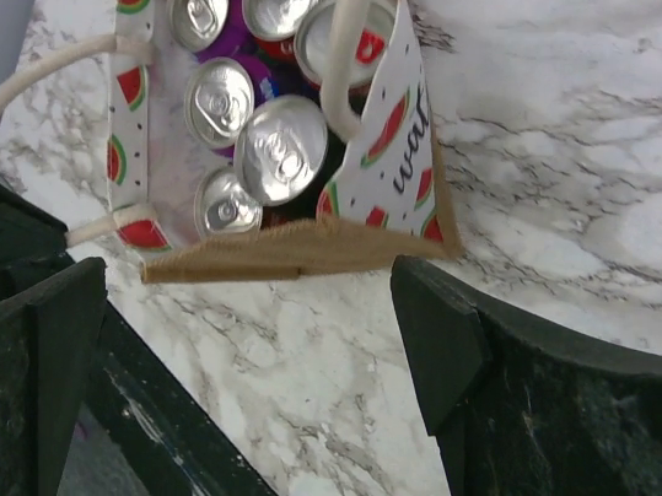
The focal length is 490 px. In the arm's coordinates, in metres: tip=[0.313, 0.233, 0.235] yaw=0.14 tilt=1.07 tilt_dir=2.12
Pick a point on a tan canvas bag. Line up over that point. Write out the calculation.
Tan canvas bag: pixel (281, 253)
Spot straight below the gripper: (432, 245)
Error right in the picture: about -0.047 m
Error up in the picture: about -0.002 m
Picture right, in the arm's axes = (cos(yaw), sin(yaw)) = (cos(0.14), sin(0.14)) = (0.990, 0.140)
Picture up, in the arm's axes = (-sin(yaw), cos(yaw)) = (-0.140, 0.990)
Move = error right * picture right + error up * picture up = -0.047 * (0.990, 0.140) + (-0.002) * (-0.140, 0.990) = (-0.046, -0.009) m
Target = tip + move = (0.313, 0.233) + (-0.046, -0.009) = (0.267, 0.224) m
Length of the move = sqrt((-0.046)^2 + (-0.009)^2) = 0.047 m
Lined up to begin with (within 0.02 m)? 0.047 >= 0.02, so no
